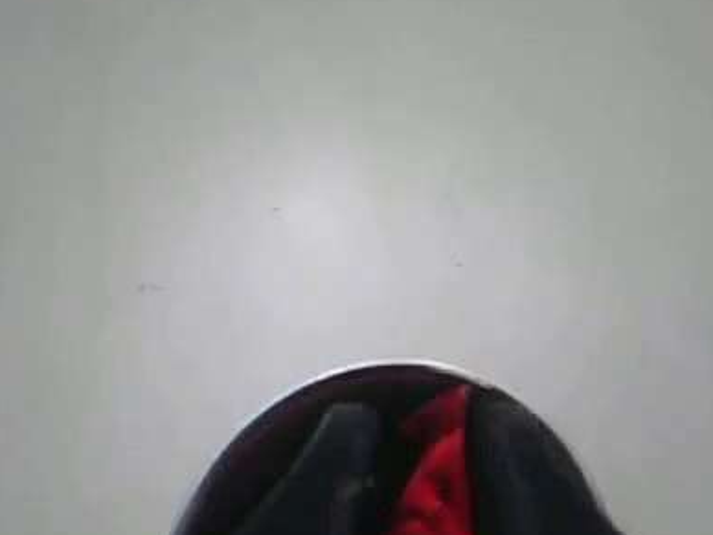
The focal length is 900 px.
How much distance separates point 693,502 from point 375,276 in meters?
0.10

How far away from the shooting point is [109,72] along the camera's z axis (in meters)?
0.31

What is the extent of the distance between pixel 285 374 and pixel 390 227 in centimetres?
5.3

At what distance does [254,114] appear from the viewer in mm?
292

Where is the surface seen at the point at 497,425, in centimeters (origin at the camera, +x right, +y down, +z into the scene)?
(1.7, 1.9, 10.8)

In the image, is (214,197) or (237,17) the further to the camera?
(237,17)

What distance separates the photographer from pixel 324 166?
0.905 ft

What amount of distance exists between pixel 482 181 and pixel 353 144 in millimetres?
43

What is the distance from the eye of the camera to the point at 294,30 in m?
0.31

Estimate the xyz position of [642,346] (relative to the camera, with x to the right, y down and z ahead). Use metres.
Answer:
(0.073, 0.020, 0.228)

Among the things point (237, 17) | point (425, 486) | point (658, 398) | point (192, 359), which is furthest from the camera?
point (237, 17)

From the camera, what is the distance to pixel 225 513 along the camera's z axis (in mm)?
150

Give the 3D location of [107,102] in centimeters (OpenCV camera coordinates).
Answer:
(-8.1, -5.4, 30.3)

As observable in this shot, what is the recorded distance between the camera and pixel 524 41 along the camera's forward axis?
29.5cm

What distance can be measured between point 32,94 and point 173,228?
0.266 feet

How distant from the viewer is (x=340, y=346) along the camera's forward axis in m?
0.24

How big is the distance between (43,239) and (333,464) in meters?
0.20

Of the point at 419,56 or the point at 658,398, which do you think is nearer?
the point at 658,398

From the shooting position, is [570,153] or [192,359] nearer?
[192,359]

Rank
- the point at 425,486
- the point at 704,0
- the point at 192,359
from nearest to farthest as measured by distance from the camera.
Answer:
the point at 425,486
the point at 192,359
the point at 704,0

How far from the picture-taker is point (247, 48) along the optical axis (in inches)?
12.18

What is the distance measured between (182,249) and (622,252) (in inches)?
4.89

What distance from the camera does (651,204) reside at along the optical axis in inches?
9.93
